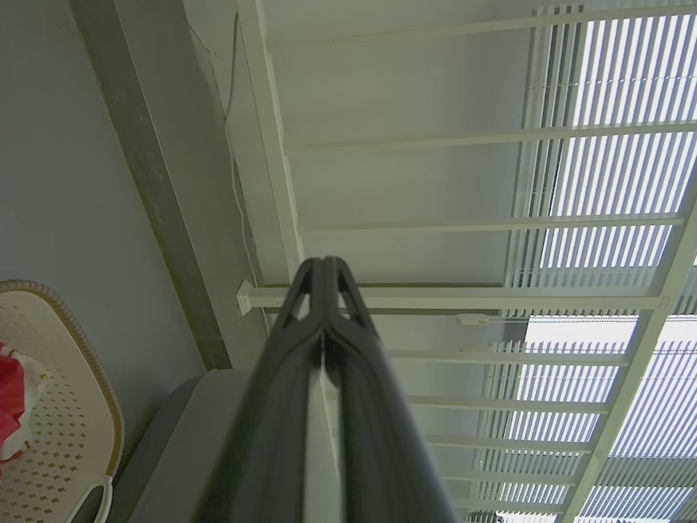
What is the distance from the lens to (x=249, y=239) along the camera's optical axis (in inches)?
41.75

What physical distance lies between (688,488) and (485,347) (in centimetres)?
92.8

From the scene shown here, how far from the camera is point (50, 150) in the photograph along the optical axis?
48.9cm

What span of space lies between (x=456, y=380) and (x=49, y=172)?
105.7 cm

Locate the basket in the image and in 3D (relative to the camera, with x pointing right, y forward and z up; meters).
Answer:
[69, 420], at (-0.342, 0.441, -0.196)

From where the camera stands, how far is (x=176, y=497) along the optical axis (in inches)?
20.81

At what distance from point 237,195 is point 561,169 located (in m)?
0.73

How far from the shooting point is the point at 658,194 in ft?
2.59

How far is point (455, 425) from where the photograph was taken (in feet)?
4.01

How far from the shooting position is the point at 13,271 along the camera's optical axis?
0.43 metres

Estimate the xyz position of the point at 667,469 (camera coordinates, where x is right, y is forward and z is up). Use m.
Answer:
(0.987, 1.274, -0.645)

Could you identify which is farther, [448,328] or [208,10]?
[448,328]

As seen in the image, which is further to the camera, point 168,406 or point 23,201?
point 168,406

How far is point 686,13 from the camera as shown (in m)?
0.64

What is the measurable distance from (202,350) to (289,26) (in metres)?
0.73

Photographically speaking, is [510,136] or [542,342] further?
[542,342]

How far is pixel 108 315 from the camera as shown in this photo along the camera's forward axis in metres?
0.60

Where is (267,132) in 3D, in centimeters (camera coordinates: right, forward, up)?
(-15.9, 74.2, 25.4)
